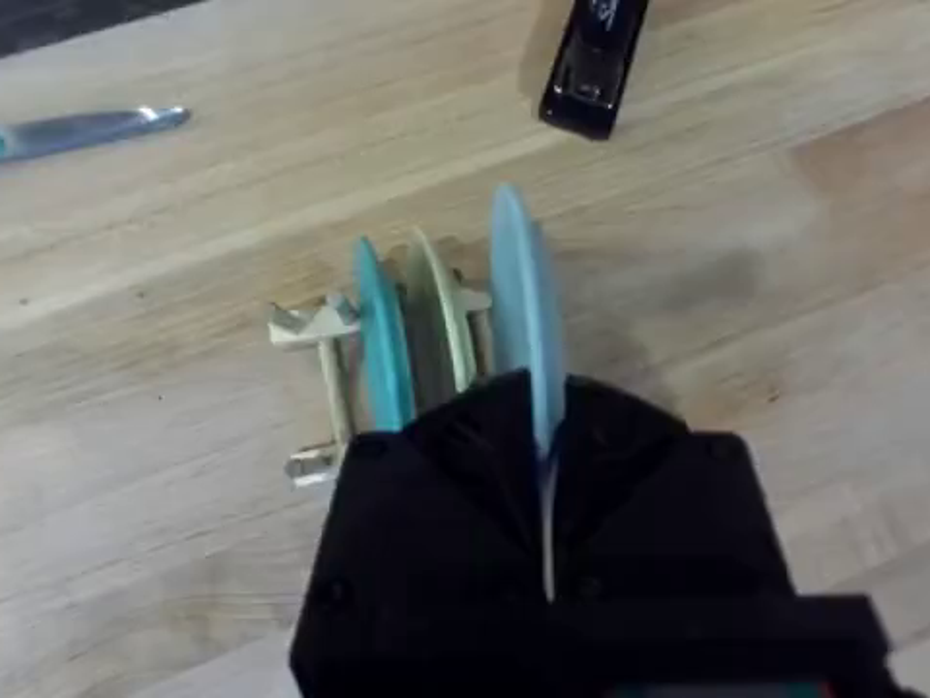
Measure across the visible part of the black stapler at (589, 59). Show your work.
True size ≈ 3.9 cm
Edge pixels: (558, 50), (628, 72)
Size in pixels = √((628 − 558)² + (72 − 50)²) = 73 px
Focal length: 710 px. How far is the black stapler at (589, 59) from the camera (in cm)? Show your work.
Depth = focal length × true size ÷ size in pixels = 710 × 3.9 ÷ 73 = 37.9 cm
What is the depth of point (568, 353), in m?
0.365
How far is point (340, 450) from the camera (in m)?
0.336
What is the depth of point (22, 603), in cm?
32.6
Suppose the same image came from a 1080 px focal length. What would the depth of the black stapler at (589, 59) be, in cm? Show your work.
Depth = focal length × true size ÷ size in pixels = 1080 × 3.9 ÷ 73 = 57.7 cm
